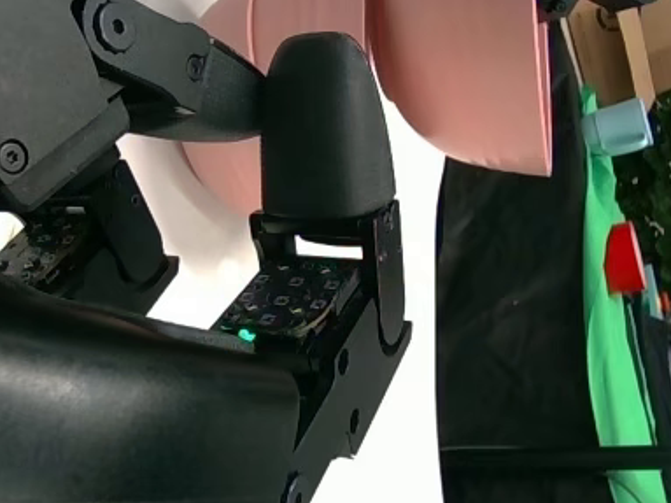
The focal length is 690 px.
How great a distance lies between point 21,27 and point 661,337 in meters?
1.34

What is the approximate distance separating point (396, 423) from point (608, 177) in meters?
0.70

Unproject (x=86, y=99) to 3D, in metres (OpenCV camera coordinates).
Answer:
(-0.030, -0.019, 0.083)

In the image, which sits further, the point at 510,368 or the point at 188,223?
the point at 510,368

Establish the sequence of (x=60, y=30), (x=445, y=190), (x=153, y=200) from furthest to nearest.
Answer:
(x=445, y=190)
(x=153, y=200)
(x=60, y=30)

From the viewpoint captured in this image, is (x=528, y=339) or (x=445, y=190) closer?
(x=528, y=339)

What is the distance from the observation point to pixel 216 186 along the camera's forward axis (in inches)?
11.26

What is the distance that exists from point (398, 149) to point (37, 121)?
0.49 meters

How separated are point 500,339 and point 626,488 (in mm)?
206

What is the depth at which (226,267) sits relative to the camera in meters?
0.29

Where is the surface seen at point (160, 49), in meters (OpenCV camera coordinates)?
(-0.025, -0.029, 0.096)

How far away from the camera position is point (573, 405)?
782mm

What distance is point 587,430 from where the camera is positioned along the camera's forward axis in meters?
0.77

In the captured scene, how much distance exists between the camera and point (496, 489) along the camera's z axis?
807 millimetres

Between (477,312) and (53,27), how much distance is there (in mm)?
830

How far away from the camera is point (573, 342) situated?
809 millimetres

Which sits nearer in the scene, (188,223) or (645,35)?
(188,223)

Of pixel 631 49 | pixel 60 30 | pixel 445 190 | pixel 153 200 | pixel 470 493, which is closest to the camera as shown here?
pixel 60 30

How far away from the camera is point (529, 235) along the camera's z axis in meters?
0.90

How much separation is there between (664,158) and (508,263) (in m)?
2.91

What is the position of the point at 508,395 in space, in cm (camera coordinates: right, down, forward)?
(20.1, 16.6, 81.8)

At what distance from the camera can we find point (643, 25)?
1916 millimetres

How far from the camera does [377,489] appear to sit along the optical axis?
1.311 feet
